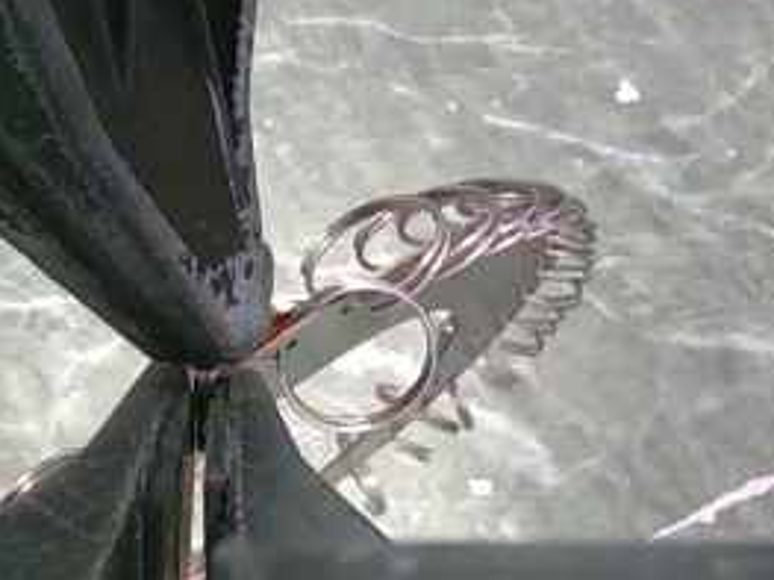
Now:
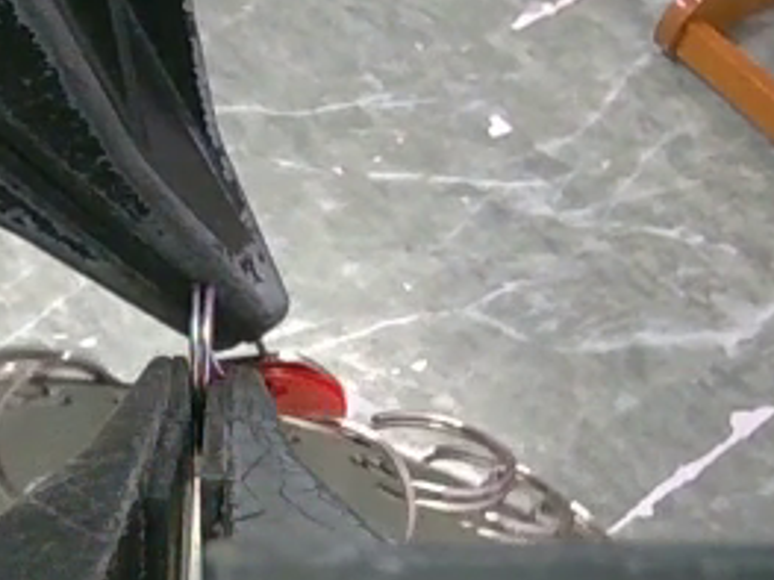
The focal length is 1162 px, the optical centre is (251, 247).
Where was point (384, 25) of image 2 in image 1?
out of view
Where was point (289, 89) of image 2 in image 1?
[417, 12]
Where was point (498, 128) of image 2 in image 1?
[627, 93]
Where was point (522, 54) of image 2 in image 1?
[664, 20]
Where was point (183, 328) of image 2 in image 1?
moved
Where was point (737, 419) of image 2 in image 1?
out of view
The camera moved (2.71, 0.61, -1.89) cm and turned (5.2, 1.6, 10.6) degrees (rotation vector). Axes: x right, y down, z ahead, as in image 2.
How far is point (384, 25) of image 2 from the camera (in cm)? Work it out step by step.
Same point in image 1: out of view, so can't triangulate
Estimated depth ≈ 60.2 cm
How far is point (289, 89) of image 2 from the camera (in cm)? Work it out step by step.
Same point in image 1: (417, 12)
Lens distortion: small
With the camera's turn undone = (417, 12) rotated by (-5.2, -1.6, -10.6) degrees = (346, 97)
Parallax in x = 346 - 289 = 57 px
Pixels from centre = 346 - 251 = 95 px
Depth = (focal length · move right - pixels from centre · move ahead) / parallax = (1162 · 2.71 - 95 · (-1.89)) / 57 = (3149.02 - (-179.55)) / 57 = 3328.57 / 57 = 58.4 cm
